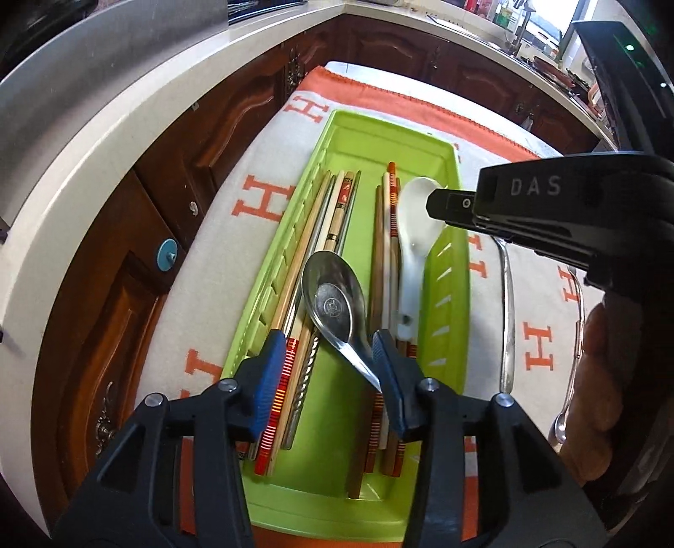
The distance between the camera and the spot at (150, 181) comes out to 185 millimetres.
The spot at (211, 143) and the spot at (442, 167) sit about 265 millimetres from each other.
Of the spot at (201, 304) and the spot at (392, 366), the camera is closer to the spot at (392, 366).
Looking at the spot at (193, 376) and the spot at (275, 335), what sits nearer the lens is the spot at (275, 335).
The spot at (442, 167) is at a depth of 215 millimetres.
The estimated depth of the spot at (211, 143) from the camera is 270 millimetres.
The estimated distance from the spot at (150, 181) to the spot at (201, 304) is 132 millimetres.
